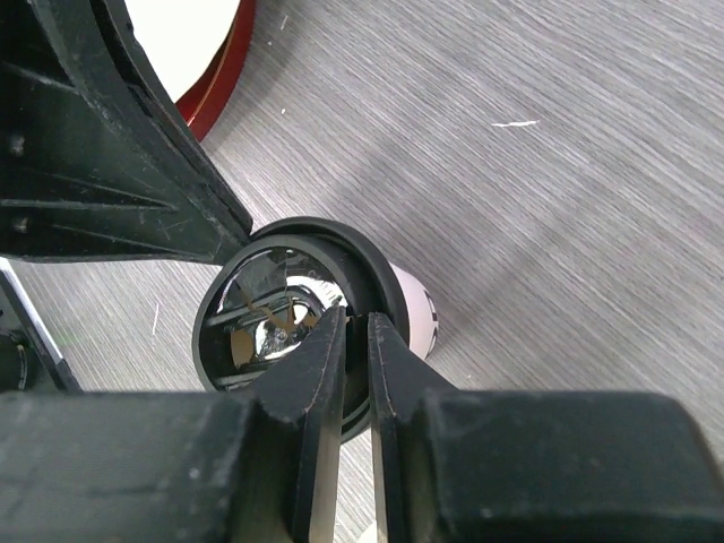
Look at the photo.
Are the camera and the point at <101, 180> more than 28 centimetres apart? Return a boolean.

false

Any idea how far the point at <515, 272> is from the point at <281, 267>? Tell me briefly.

Approximately 14.3 centimetres.

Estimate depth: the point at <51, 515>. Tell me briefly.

About 2.9 centimetres.

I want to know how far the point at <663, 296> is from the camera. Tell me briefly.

Depth: 21.8 centimetres.

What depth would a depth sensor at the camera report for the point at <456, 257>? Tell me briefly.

Roughly 25.9 centimetres from the viewpoint.

